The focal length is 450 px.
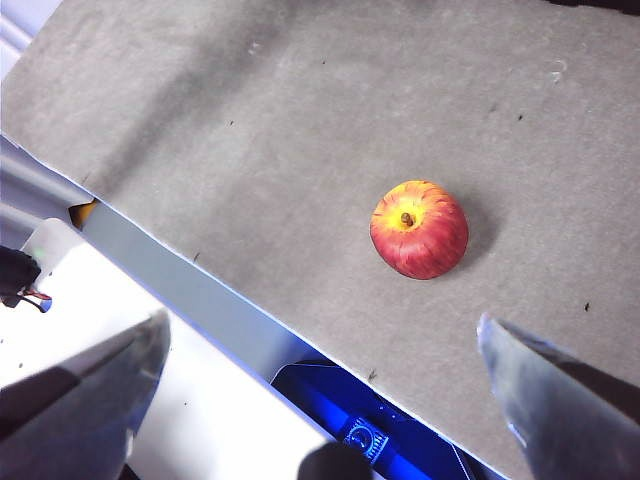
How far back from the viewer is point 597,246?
32.8cm

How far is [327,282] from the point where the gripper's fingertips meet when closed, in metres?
0.264

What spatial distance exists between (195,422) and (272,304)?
120 mm

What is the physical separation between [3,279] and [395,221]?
44.2 centimetres

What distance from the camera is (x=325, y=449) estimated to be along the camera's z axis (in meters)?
0.353

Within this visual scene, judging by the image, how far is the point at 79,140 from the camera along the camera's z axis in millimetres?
599

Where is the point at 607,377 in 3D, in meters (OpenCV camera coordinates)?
(0.059, 0.029, 0.096)

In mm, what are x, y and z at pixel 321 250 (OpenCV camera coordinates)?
(-6, 11, 410)

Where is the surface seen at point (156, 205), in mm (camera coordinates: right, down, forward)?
(-192, -37, 506)

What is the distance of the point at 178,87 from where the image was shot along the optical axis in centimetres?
56.4

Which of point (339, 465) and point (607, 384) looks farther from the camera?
point (339, 465)

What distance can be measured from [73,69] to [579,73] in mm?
662

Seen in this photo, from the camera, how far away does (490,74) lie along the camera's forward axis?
40.9 cm

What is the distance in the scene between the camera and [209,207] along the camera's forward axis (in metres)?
0.477

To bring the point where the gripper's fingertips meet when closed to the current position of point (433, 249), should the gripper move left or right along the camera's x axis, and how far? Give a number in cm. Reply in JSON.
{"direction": "right", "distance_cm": 7.3}

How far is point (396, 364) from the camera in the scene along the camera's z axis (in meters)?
0.350

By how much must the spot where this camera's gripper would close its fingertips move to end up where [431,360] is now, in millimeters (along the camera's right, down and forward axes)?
(78, 67, 209)

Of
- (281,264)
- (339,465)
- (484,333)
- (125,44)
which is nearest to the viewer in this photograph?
(484,333)

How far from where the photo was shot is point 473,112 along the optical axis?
1.317 feet

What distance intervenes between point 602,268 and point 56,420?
13.46 inches

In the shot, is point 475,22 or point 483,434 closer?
point 483,434

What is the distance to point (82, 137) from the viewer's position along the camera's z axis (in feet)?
1.968

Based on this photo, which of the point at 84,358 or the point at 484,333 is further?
the point at 484,333

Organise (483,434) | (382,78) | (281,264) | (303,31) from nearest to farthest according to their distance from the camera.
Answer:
(483,434)
(281,264)
(382,78)
(303,31)

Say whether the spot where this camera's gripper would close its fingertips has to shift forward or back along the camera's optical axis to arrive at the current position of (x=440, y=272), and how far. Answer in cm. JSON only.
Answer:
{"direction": "forward", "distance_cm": 19.5}

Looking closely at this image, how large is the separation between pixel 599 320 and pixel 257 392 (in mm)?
268

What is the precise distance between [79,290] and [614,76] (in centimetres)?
55.7
